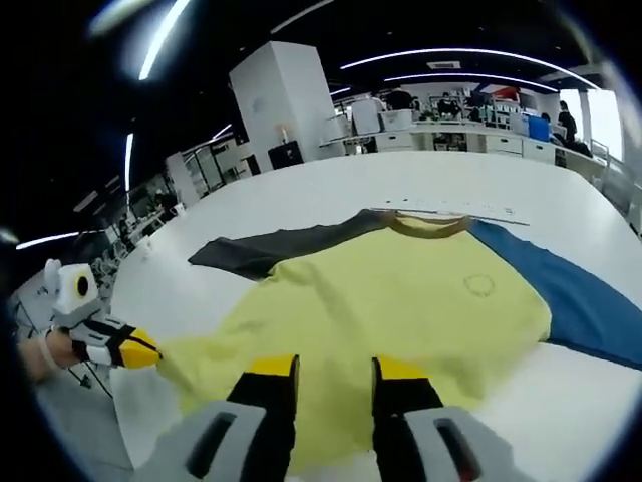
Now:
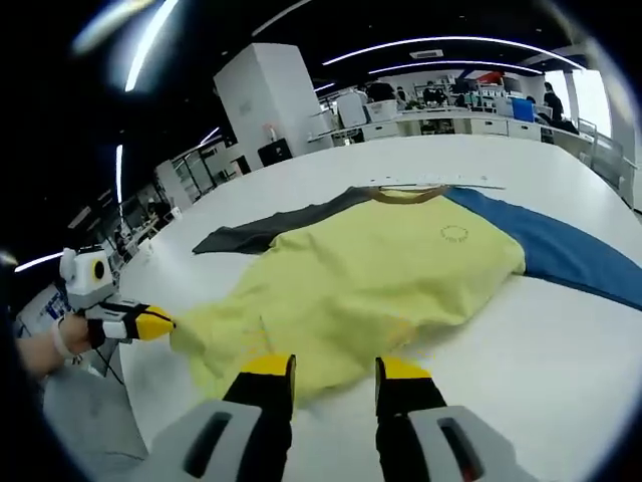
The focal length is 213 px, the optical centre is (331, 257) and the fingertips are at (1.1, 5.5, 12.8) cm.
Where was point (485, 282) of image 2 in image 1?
[508, 353]
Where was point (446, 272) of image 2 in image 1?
[468, 336]
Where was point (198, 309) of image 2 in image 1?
[186, 341]
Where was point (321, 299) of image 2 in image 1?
[322, 352]
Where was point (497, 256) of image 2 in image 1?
[523, 319]
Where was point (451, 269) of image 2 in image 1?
[474, 333]
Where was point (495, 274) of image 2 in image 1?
[519, 342]
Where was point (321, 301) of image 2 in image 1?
[322, 354]
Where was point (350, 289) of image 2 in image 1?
[356, 344]
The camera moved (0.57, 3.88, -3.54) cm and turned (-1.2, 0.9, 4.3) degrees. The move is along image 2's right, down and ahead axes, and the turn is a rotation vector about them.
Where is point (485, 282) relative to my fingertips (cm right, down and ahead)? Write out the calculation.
Same point in image 1: (508, 353)
Lens distortion: too large to triangulate
Depth by eye: about 14.2 cm
Right of the camera: about 12.7 cm
Down from the camera: about 2.1 cm
From the fingertips = (right, down, depth) - fingertips = (12.7, 2.1, 14.2) - (1.1, 5.5, 12.8) = (11.6, -3.4, 1.4) cm
Between the fingers? no
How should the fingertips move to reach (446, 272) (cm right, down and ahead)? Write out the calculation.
Same point in image 1: (468, 336)
Lens distortion: too large to triangulate
Depth by eye: about 16.7 cm
Right of the camera: about 10.1 cm
Down from the camera: about 1.3 cm
From the fingertips = (right, down, depth) - fingertips = (10.1, 1.3, 16.7) - (1.1, 5.5, 12.8) = (9.0, -4.2, 3.9) cm
Between the fingers? no
